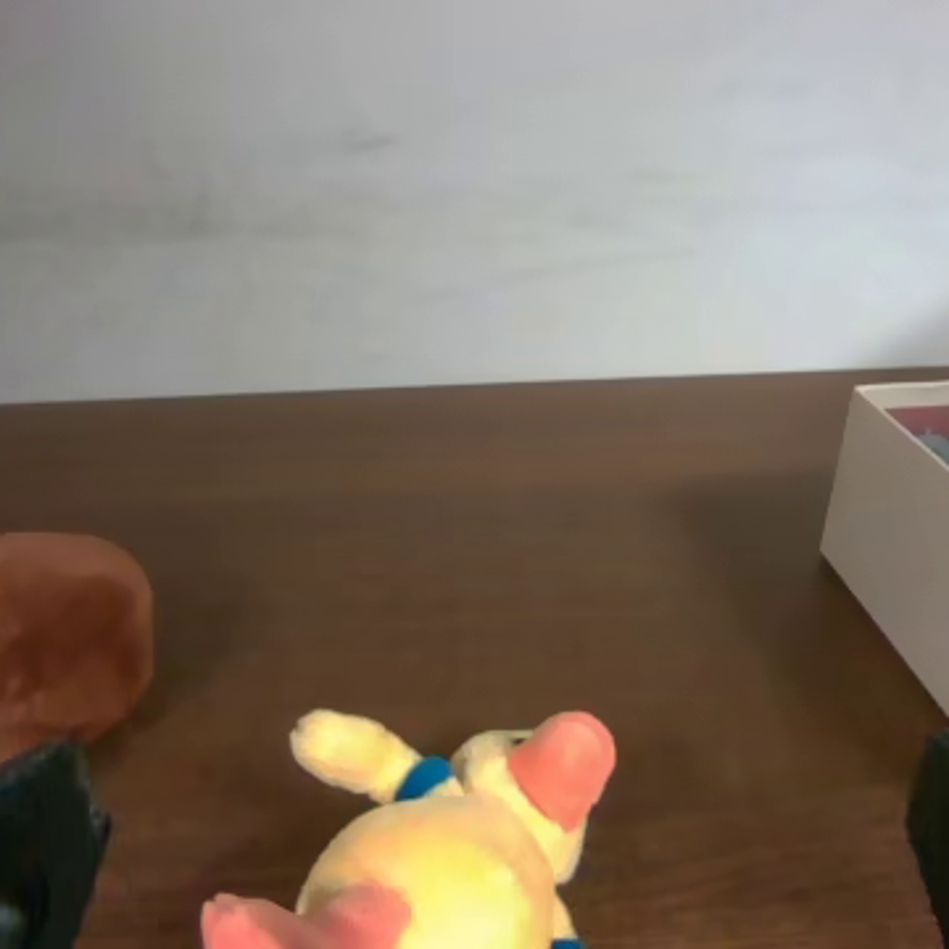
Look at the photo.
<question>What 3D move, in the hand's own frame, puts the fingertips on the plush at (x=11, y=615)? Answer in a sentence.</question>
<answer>The hand-frame displacement from the fingertips to the plush at (x=11, y=615) is 17.1cm to the left, 9.8cm down and 16.8cm forward.</answer>
